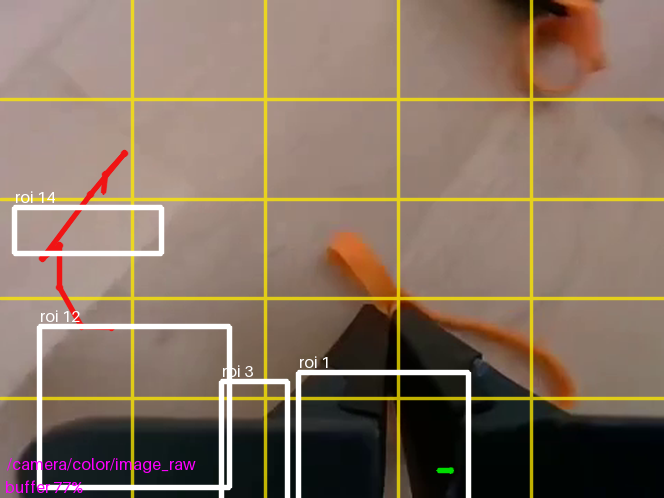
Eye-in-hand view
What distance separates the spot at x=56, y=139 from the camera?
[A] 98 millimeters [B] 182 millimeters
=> [A] 98 millimeters
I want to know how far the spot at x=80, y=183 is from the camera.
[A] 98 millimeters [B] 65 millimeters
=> [A] 98 millimeters
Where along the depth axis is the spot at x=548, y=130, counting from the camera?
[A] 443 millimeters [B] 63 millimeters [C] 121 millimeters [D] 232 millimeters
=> [C] 121 millimeters
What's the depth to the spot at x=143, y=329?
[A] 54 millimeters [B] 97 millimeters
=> [B] 97 millimeters
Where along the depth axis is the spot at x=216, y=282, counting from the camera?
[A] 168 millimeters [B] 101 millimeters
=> [B] 101 millimeters
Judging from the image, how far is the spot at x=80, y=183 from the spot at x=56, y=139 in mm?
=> 11 millimeters.
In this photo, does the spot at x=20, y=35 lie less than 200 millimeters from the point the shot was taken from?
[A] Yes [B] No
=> [A] Yes
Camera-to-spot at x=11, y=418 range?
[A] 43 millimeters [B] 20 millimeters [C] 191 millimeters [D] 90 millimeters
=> [D] 90 millimeters
